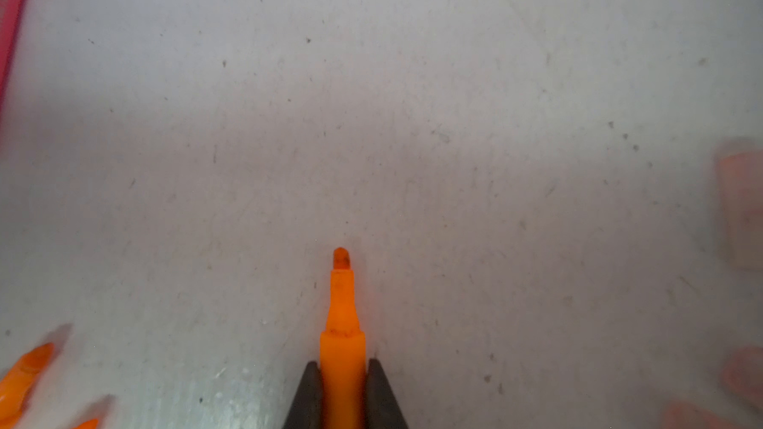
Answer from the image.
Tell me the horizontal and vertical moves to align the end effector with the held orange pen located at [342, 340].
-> Left 1 mm and up 16 mm
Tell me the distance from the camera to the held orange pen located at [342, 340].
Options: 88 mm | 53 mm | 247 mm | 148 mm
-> 88 mm
